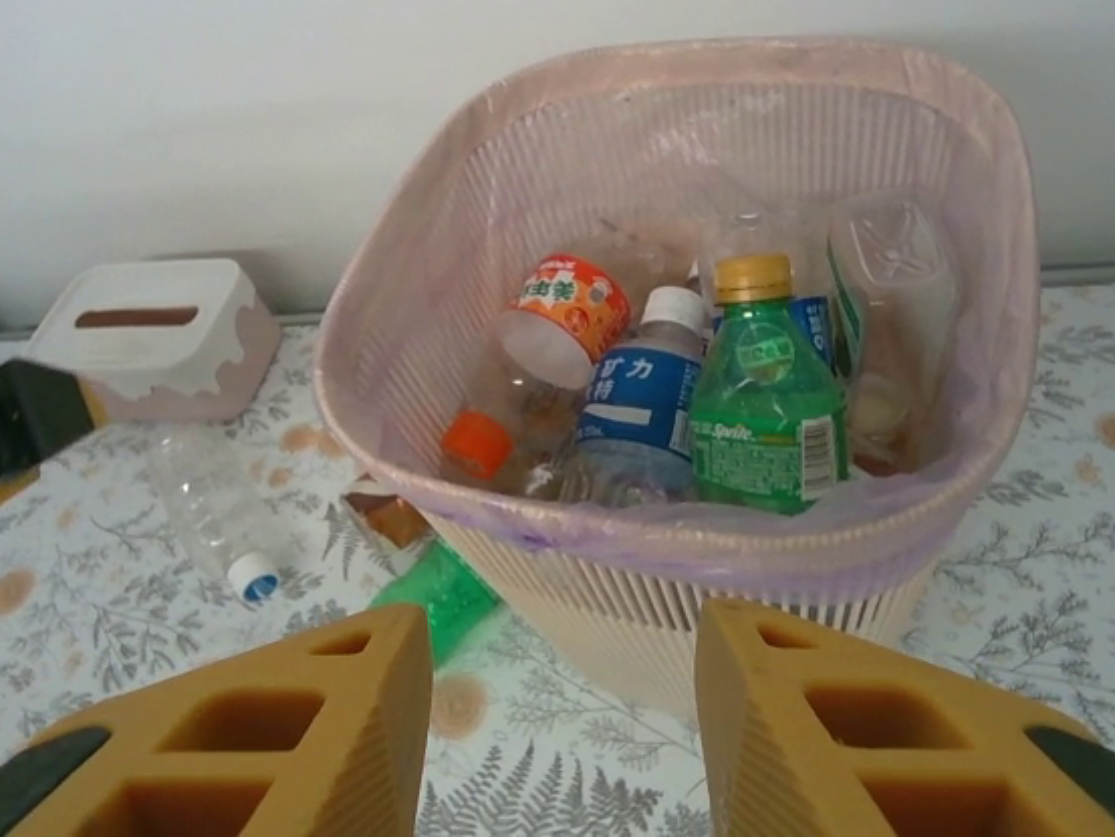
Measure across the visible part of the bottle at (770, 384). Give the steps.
Actual span ≈ 5.3 cm
Opposite edges: (696, 388), (835, 381)
Span in the image = √((835 − 696)² + (388 − 381)²) = 139 px
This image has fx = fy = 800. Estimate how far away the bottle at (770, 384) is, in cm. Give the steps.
Distance = focal length × actual span / span in the image = 800 × 5.3 / 139 = 30.5 cm
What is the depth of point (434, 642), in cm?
49.6
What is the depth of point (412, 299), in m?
0.354
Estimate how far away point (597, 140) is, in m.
0.411
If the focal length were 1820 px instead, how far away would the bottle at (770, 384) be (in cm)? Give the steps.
Distance = focal length × actual span / span in the image = 1820 × 5.3 / 139 = 69.4 cm
